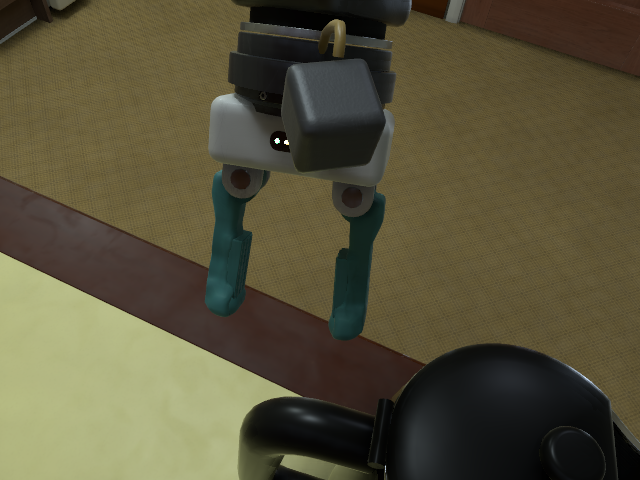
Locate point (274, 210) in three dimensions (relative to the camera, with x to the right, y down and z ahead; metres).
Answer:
(-0.139, -0.090, 1.729)

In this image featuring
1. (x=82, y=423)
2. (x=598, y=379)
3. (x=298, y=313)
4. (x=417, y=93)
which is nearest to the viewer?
(x=82, y=423)

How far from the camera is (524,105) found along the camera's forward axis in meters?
2.124

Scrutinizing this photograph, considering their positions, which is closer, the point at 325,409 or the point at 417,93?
the point at 325,409

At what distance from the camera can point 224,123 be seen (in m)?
0.227

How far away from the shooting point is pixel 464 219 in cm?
176.0

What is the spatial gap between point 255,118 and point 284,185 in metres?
1.577

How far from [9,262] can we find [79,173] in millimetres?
1369

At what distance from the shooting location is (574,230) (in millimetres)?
1765

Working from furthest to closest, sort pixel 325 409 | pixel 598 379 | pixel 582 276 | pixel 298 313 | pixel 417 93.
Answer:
1. pixel 417 93
2. pixel 582 276
3. pixel 598 379
4. pixel 298 313
5. pixel 325 409

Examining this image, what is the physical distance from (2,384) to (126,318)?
0.333ft

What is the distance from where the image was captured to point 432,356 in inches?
57.81

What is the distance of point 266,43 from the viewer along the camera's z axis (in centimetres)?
20.9

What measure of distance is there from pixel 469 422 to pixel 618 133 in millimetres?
2145

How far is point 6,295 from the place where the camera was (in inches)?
18.93

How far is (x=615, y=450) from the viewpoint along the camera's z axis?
242 mm

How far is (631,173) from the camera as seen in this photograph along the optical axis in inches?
76.36

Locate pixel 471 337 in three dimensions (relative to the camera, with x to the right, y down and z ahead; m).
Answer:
(0.405, 0.261, 1.510)

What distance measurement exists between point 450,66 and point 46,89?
59.47 inches

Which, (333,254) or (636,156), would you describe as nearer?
(333,254)

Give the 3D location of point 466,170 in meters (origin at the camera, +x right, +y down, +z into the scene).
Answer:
(0.491, -0.233, 1.892)

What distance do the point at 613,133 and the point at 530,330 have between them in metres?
0.963

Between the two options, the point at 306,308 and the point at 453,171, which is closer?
the point at 306,308
